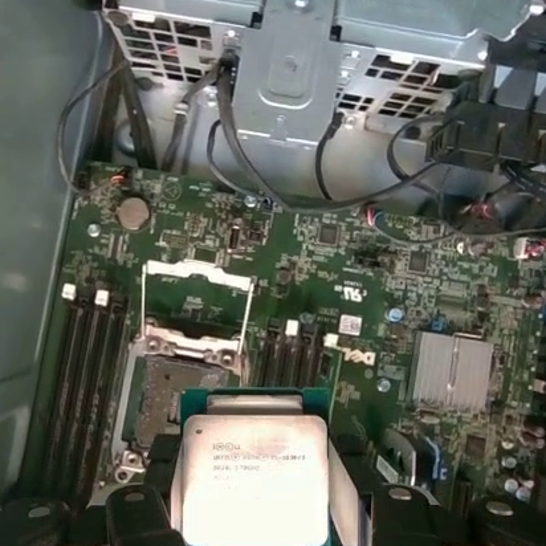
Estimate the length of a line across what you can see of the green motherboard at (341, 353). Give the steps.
Actual size ~ 30.2 cm
Endpoints: (49, 325), (533, 372)
Size in pixels = sqrt((533 - 49)**2 + (372 - 325)**2) = 486 px
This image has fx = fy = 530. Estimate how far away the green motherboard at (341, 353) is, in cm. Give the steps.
Distance from the camera = focal length * actual size / size in pixels = 530 * 30.2 / 486 = 32.9 cm
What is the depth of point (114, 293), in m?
0.32
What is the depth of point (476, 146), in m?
0.26
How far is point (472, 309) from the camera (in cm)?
32.6
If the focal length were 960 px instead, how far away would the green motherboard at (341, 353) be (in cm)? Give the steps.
Distance from the camera = focal length * actual size / size in pixels = 960 * 30.2 / 486 = 59.7 cm
